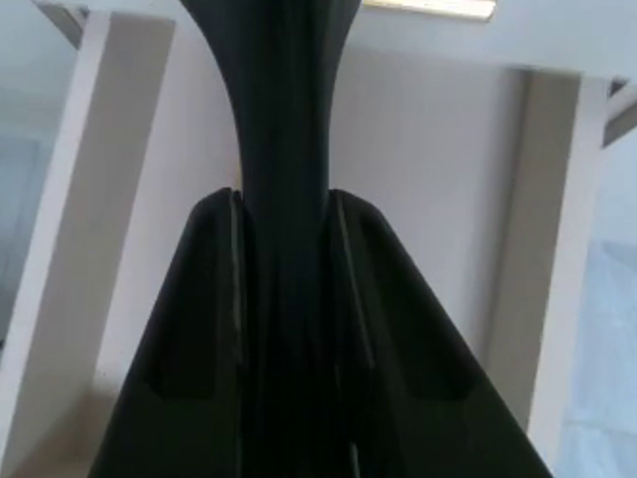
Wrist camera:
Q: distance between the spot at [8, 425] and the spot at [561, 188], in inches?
16.2 inches
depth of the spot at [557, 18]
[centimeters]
32.1 centimeters
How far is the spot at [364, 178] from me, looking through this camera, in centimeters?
56.7 centimeters
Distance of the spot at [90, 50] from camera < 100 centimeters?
Yes
